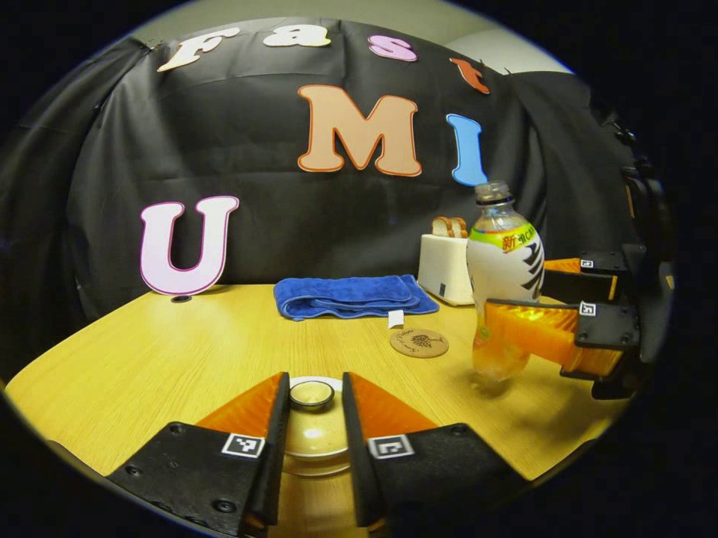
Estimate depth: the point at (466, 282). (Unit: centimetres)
Close to 47.7 centimetres.
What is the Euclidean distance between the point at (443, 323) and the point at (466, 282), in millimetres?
roughly 135 millimetres
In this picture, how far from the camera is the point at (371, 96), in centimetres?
54.4 centimetres from the camera.
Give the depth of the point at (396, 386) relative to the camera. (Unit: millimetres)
It's 219 millimetres away.
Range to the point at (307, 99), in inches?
Roughly 19.5 inches from the viewpoint.
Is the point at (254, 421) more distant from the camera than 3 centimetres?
Yes
